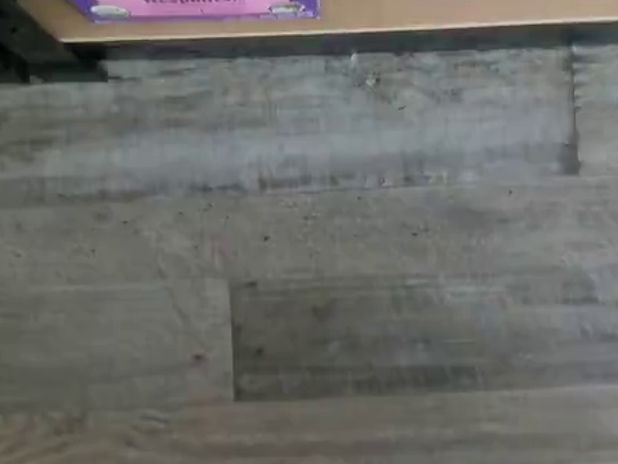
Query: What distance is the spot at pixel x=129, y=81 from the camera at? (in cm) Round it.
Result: about 59 centimetres
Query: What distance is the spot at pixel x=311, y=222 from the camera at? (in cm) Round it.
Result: about 57 centimetres
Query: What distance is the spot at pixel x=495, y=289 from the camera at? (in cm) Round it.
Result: about 55 centimetres
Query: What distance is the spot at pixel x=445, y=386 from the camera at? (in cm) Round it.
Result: about 55 centimetres
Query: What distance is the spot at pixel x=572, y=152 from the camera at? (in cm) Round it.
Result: about 56 centimetres
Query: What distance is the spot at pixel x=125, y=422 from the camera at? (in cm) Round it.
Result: about 56 centimetres
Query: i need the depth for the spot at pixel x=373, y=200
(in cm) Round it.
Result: about 57 centimetres
